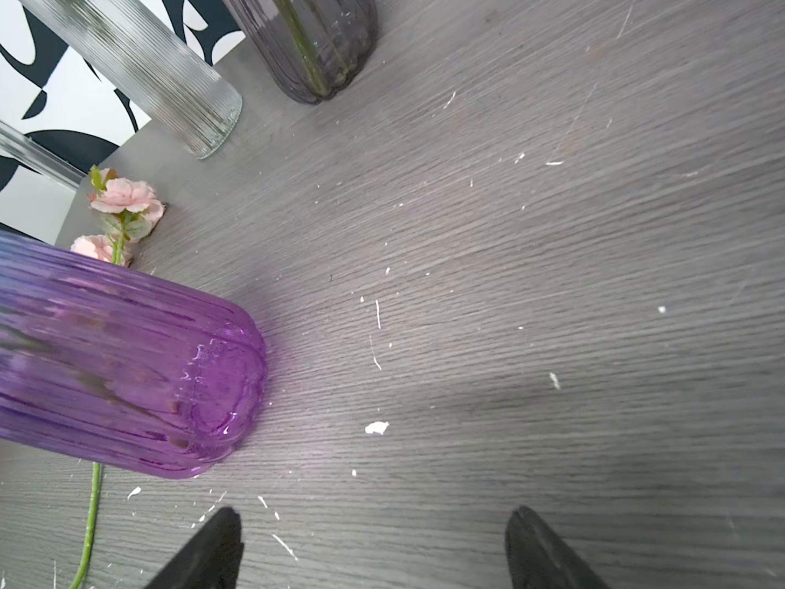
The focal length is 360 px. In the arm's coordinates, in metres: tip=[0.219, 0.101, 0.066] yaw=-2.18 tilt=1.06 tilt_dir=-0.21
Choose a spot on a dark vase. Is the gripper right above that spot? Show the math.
Dark vase: at (310, 32)
Going straight down, the gripper lands at: (463, 518)
Gap right in the image ~ -0.058 m
Gap up in the image ~ 0.283 m
Image right, in the arm's axes = (cos(yaw), sin(yaw)) = (cos(-2.18), sin(-2.18)) = (-0.572, -0.820)
Image up, in the arm's axes = (-sin(yaw), cos(yaw)) = (0.820, -0.572)
Move = gap right * image right + gap up * image up = -0.058 * (-0.572, -0.820) + 0.283 * (0.820, -0.572) = (0.265, -0.114) m
Target = tip + move = (0.219, 0.101) + (0.265, -0.114) = (0.484, -0.013) m
Distance to move = sqrt(0.265**2 + (-0.114)**2) = 0.288 m
Lined up (within 0.02 m)? 0.288 >= 0.02, so no
